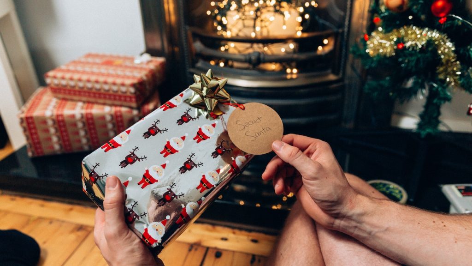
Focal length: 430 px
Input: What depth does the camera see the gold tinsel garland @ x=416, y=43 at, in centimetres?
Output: Approximately 93.0 centimetres.
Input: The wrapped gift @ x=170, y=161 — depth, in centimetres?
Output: Approximately 66.6 centimetres.
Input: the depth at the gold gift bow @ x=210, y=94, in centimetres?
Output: Approximately 68.3 centimetres.
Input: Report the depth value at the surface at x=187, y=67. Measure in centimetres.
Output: Approximately 124.2 centimetres.
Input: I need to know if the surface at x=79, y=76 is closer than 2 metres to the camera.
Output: Yes.
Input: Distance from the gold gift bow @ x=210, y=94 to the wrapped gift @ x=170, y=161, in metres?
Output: Approximately 0.123 metres.
